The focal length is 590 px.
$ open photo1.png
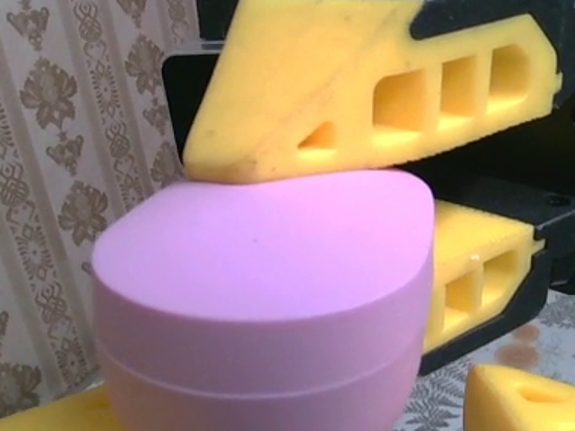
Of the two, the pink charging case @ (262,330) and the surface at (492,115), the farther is the surface at (492,115).
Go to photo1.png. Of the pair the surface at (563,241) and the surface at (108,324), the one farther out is the surface at (563,241).
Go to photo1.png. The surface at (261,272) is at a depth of 6 centimetres.
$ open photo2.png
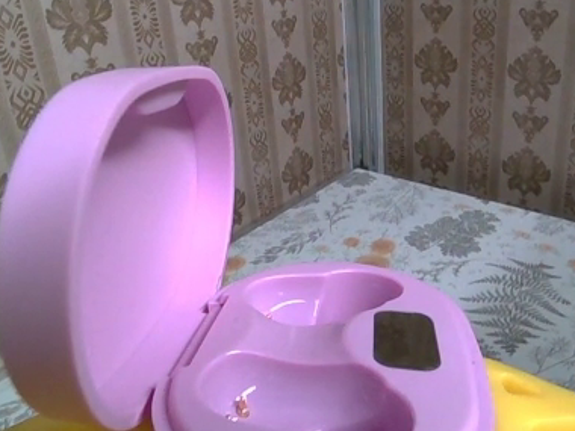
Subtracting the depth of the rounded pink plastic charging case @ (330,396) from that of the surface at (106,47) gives 52 centimetres.
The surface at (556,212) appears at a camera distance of 79 centimetres.
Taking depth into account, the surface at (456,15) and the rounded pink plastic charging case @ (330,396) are 78 centimetres apart.
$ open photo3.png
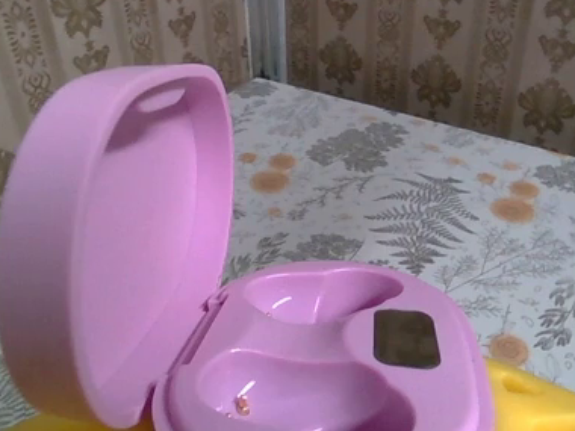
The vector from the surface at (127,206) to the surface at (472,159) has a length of 59 centimetres.
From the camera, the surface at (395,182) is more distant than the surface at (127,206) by 51 centimetres.
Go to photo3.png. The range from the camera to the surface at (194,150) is 10 centimetres.
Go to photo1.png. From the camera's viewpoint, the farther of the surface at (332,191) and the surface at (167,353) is the surface at (332,191).
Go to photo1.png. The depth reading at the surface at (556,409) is 7 centimetres.
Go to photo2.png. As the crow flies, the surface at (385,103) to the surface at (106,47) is 46 centimetres.
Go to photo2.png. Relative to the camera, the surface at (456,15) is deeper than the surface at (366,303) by 67 centimetres.
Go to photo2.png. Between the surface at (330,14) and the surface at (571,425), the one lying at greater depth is the surface at (330,14).
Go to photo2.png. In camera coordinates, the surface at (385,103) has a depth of 91 centimetres.
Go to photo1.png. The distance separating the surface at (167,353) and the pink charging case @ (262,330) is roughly 1 centimetre.
